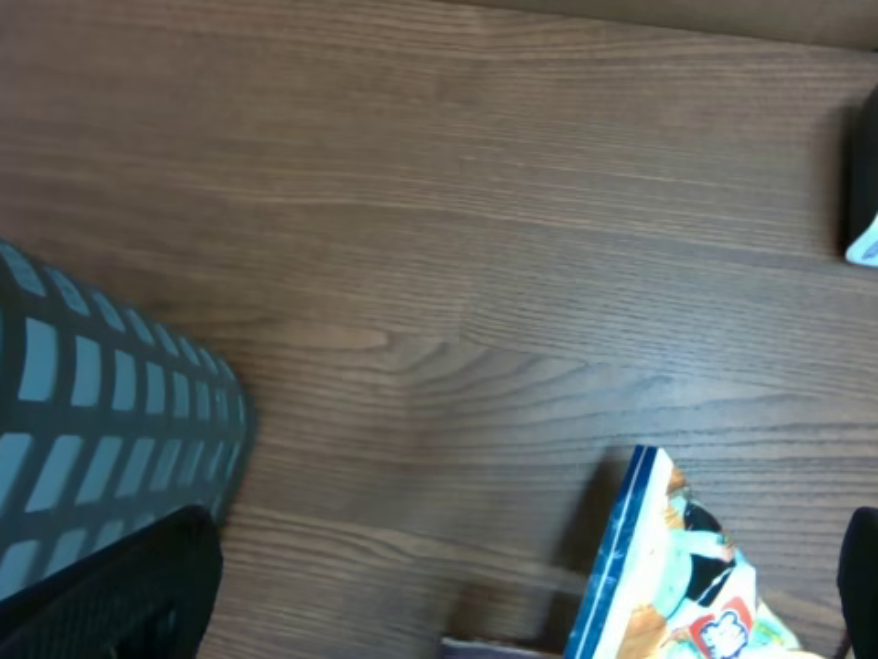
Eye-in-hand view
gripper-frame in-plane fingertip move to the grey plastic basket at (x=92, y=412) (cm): left by 15.0, down by 4.5
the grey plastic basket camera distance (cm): 20.8
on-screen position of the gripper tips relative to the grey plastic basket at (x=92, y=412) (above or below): below
